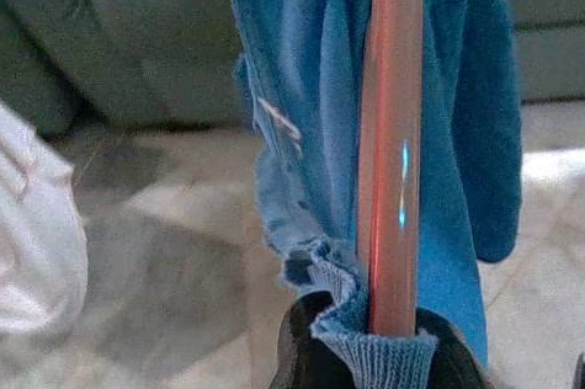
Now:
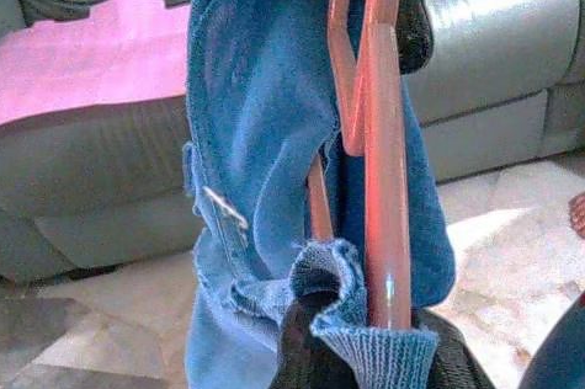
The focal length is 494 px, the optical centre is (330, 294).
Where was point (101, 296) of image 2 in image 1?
[193, 152]
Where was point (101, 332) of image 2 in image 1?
[187, 189]
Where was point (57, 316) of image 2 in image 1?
[149, 165]
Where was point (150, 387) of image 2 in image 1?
[225, 251]
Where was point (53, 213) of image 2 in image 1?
[161, 56]
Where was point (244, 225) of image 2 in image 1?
moved
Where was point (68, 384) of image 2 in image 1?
[151, 232]
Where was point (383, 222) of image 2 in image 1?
moved
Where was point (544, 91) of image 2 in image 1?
out of view
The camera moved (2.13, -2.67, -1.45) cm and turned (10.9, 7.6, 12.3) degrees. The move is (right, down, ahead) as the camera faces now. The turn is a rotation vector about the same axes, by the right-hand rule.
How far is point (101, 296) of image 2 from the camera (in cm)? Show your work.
In image 1: (193, 152)
Lens distortion: small
Corrected for the turn = (193, 152) rotated by (-10.9, -7.6, -12.3) degrees = (107, 284)
Shift in y = 284 - 296 = -12 px
Pixels from centre = 284 - 294 = -10 px
Depth = (focal length * move down - pixels from centre * move ahead) / shift = (494 * (-2.67) - (-10) * (-1.45)) / (-12) = (-1318.98 - 14.5) / (-12) = -1333.48 / (-12) = 111.1 cm
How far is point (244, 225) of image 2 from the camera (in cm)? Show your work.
In image 1: it moved, so can't triangulate
Estimated depth: about 16.3 cm
